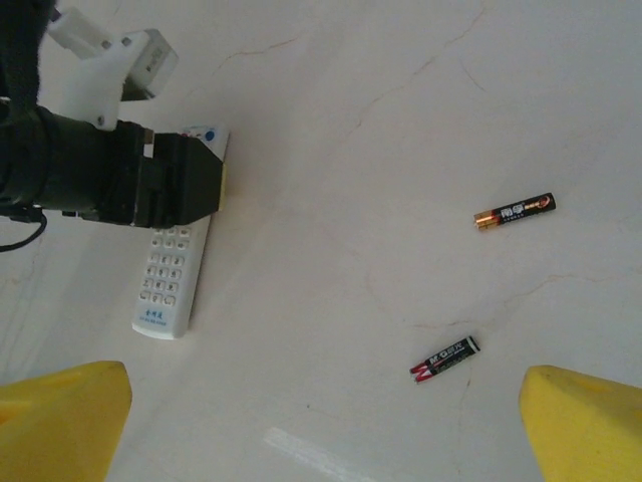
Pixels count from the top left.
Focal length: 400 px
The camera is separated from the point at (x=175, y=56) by 0.264 metres.
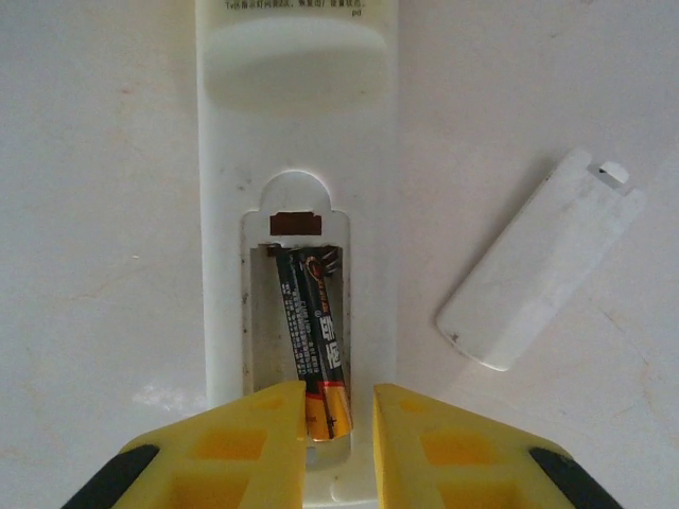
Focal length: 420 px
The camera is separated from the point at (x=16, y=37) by 0.111 metres.
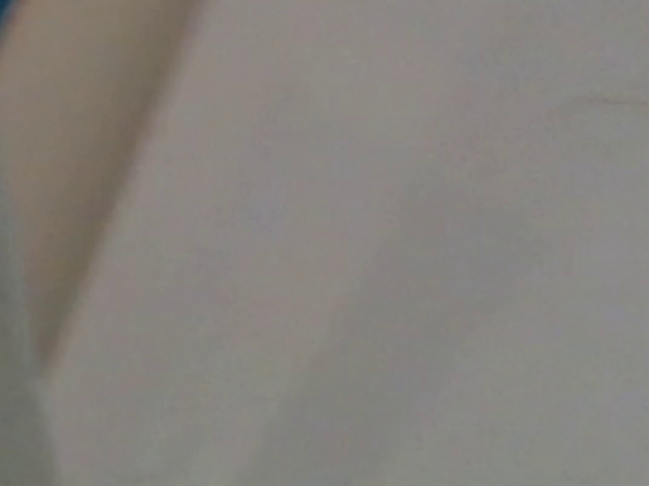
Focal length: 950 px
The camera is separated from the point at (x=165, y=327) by 0.635 metres.
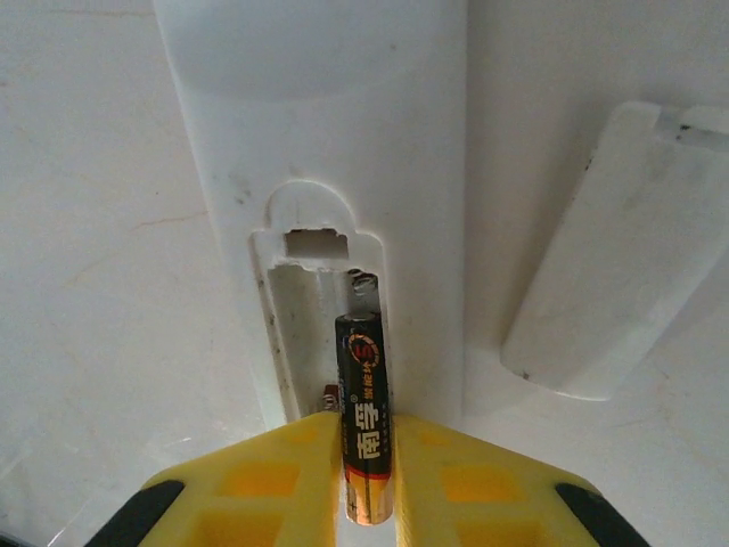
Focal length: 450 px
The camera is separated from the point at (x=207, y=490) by 0.061 metres.
